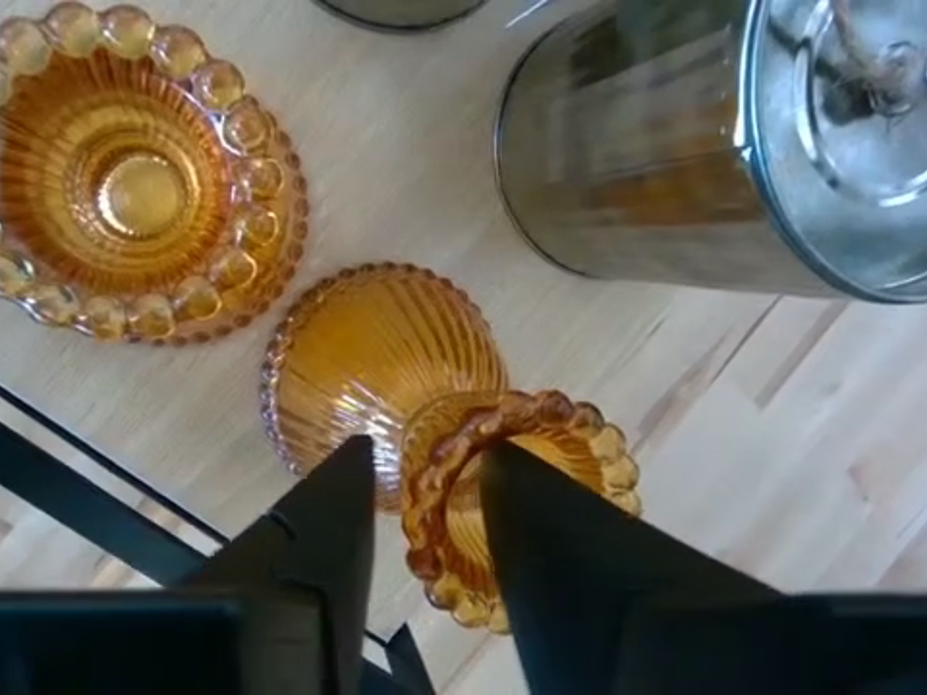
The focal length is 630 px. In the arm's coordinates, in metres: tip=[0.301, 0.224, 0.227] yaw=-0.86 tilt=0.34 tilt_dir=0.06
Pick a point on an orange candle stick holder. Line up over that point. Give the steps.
Orange candle stick holder: pixel (389, 377)
Where the gripper would land: (432, 462)
Offset right in the picture ≈ -0.002 m
Offset up in the picture ≈ 0.013 m
Picture right, in the arm's axes = (cos(yaw), sin(yaw)) = (cos(-0.86), sin(-0.86)) = (0.652, -0.758)
Picture up, in the arm's axes = (-sin(yaw), cos(yaw)) = (0.758, 0.652)
Move = offset right · picture right + offset up · picture up = -0.002 · (0.652, -0.758) + 0.013 · (0.758, 0.652) = (0.009, 0.010) m
Target = tip + move = (0.301, 0.224) + (0.009, 0.010) = (0.310, 0.234) m
Distance to move = √(0.009² + 0.010²) = 0.013 m
Lined up already (within 0.02 m)? 0.013 < 0.02, so yes
